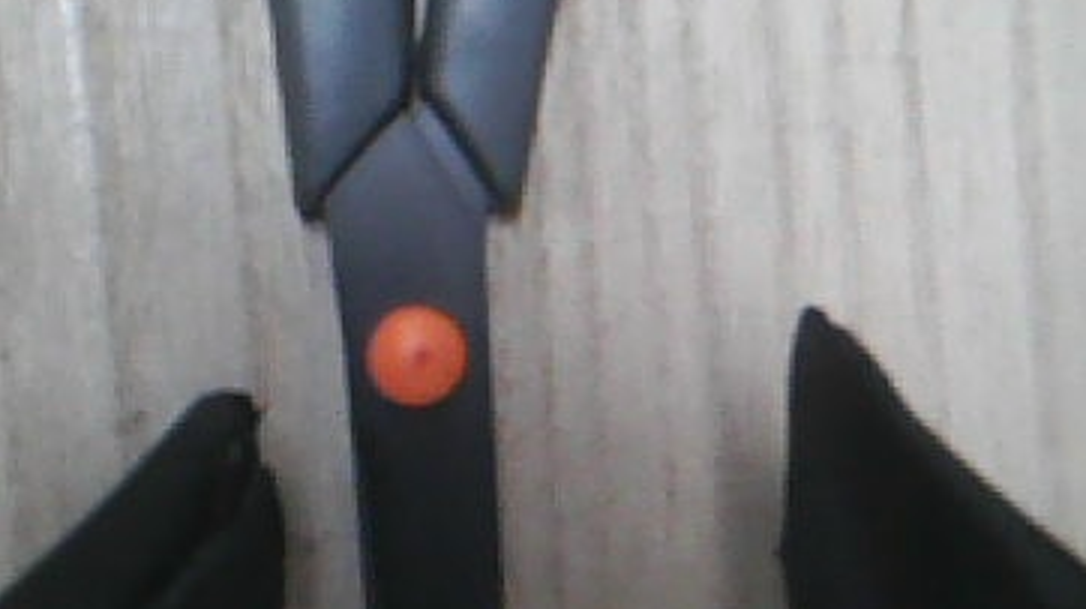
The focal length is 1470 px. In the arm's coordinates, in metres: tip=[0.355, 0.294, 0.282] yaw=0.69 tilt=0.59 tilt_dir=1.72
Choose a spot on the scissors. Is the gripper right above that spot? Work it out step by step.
Scissors: at (412, 124)
Going straight down, the gripper lands at: (436, 451)
Offset right in the picture ≈ -0.002 m
Offset up in the picture ≈ 0.033 m
Picture right, in the arm's axes = (cos(yaw), sin(yaw)) = (cos(0.69), sin(0.69)) = (0.771, 0.637)
Picture up, in the arm's axes = (-sin(yaw), cos(yaw)) = (-0.637, 0.771)
Move = offset right × picture right + offset up × picture up = -0.002 × (0.771, 0.637) + 0.033 × (-0.637, 0.771) = (-0.023, 0.024) m
New position = tip + move = (0.355, 0.294) + (-0.023, 0.024) = (0.332, 0.318) m
Length of the move = √((-0.023)² + 0.024²) = 0.033 m
Lined up (within 0.02 m)? 0.033 ≥ 0.02, so no
